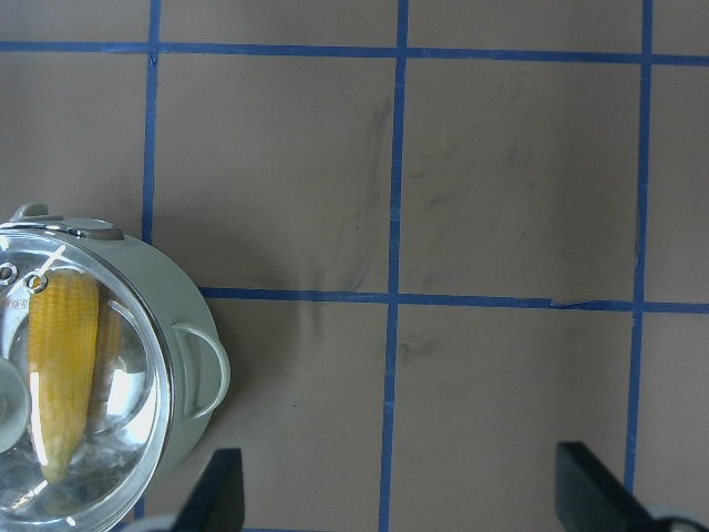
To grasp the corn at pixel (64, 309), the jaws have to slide left.
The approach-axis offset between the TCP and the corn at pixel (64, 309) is 252 mm.
